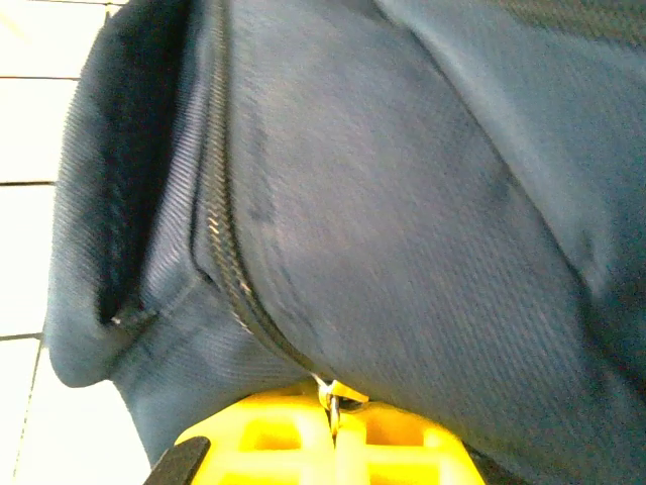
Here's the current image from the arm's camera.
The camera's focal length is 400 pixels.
Let me know the depth of the surface at (18, 360). Give it in m. Just the number.
0.197
From the camera, how far is the surface at (23, 341)? Give it in m. Just the number.
0.202
depth check: the surface at (308, 336) vs the surface at (133, 440), which is farther
surface at (133, 440)
Is the surface at (107, 424) more remote from the camera than the surface at (32, 187)? Write 1 for yes and 0 for no.
0
The surface at (226, 251): more than 0.04 meters from the lens or not? Write 1 for yes and 0 for no.
1
